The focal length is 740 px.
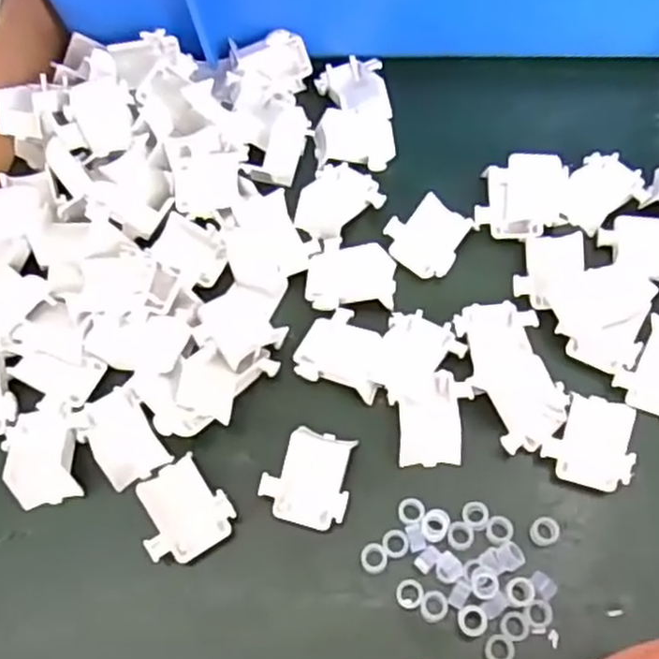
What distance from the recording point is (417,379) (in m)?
0.27

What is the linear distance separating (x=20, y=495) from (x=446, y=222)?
0.604 feet

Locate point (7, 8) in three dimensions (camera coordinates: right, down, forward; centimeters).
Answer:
(-13.0, -13.0, 30.6)

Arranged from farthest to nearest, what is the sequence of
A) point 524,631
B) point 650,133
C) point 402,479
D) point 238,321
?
1. point 650,133
2. point 238,321
3. point 402,479
4. point 524,631

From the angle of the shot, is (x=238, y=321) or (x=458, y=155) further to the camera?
(x=458, y=155)

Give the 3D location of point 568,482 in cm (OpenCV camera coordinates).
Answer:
(8.1, 5.2, 24.8)

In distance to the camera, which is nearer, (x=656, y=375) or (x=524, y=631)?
(x=524, y=631)

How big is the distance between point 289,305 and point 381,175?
70mm

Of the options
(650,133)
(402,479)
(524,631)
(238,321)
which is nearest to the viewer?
(524,631)

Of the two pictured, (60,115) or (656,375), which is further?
(60,115)

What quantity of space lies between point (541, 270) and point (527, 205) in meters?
0.03

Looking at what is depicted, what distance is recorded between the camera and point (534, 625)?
231 mm

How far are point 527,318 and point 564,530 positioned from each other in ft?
0.25

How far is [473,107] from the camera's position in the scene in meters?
0.33

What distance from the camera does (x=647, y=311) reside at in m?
0.26

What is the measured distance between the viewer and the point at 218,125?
29.5 centimetres

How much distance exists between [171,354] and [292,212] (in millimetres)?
77

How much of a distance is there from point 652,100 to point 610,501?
18.0 cm

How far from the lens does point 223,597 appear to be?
24.2 cm

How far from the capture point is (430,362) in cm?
26.8

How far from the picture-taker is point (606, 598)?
23.6cm

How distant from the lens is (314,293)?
28.6 cm

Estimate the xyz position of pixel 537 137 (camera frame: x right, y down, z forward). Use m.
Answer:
(0.089, -0.082, 0.315)
